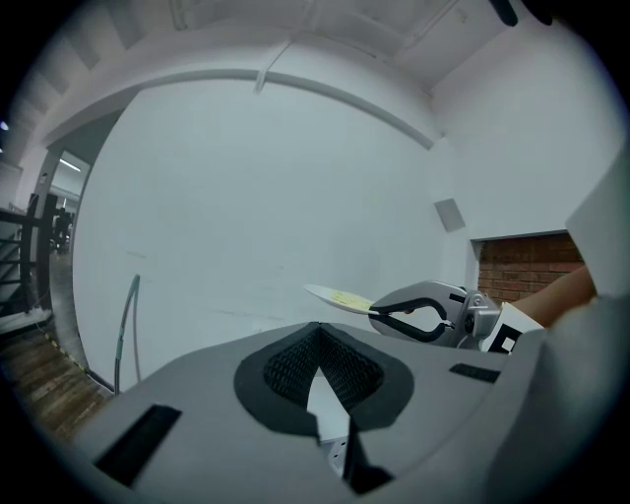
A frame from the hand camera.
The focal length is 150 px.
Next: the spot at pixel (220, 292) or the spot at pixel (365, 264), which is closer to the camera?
the spot at pixel (220, 292)
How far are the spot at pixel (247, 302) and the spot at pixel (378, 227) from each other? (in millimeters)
634 millimetres
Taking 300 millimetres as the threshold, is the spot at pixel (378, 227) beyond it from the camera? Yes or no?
yes
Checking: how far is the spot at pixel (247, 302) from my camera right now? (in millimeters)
502 millimetres
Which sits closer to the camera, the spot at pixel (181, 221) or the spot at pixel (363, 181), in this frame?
the spot at pixel (181, 221)
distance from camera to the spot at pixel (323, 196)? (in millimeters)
587 millimetres
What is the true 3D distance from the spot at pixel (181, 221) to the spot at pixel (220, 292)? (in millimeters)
308 millimetres
